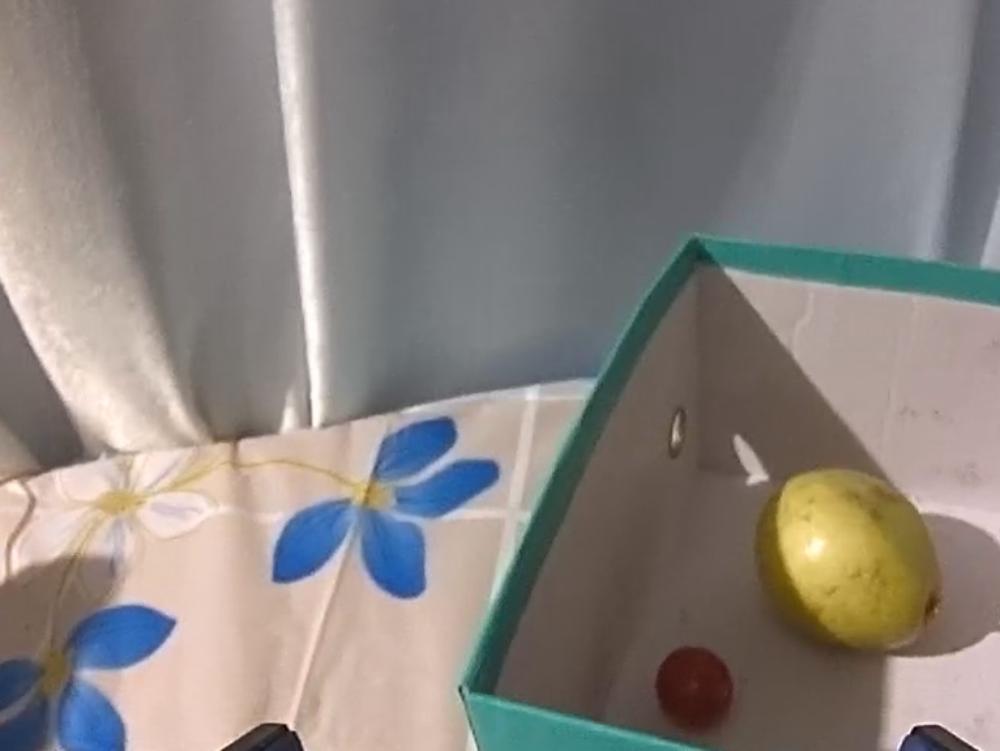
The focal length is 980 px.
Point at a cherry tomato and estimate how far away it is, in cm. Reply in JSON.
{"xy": [696, 686], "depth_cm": 31.2}
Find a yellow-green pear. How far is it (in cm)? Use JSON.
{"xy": [846, 559], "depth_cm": 29.6}
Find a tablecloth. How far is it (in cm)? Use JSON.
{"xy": [178, 579], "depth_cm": 38.2}
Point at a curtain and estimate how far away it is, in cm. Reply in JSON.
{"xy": [334, 30], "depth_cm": 31.5}
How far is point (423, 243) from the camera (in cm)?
39.7
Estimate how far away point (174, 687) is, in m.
0.339
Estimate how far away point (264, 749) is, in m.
0.115
